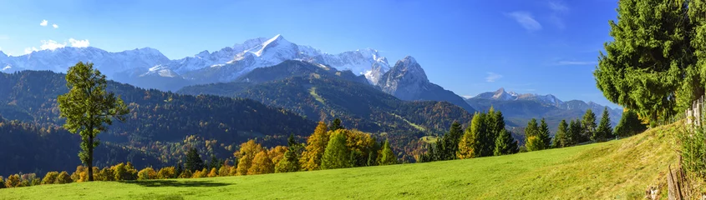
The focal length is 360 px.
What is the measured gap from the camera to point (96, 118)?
4284 cm

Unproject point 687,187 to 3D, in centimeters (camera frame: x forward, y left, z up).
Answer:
(1017, -933, -246)

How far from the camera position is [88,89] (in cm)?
4275

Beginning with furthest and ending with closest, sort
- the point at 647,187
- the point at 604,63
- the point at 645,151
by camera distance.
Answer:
the point at 604,63 → the point at 645,151 → the point at 647,187

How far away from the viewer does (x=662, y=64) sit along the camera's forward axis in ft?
85.9

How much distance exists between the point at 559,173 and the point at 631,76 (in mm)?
11614

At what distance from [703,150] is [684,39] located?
18.9m

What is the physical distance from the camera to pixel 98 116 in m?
43.3

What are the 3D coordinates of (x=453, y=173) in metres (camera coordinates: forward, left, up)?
(33.00, -9.08, -6.70)

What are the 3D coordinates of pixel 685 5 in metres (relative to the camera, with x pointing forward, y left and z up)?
(24.36, -22.23, 6.34)

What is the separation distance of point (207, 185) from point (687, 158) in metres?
40.2

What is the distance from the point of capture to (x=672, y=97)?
2739cm

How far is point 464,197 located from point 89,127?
4304 centimetres

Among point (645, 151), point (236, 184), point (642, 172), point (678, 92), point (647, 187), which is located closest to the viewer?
point (647, 187)

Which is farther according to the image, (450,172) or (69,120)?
(69,120)

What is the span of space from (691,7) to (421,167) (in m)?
29.9

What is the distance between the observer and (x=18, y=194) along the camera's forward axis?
34.1 m

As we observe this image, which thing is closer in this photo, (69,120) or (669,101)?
(669,101)

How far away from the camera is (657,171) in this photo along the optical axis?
15070 millimetres

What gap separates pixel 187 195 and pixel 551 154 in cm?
3748

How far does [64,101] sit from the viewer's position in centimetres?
4072

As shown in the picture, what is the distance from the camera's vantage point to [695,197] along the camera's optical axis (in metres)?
10.5
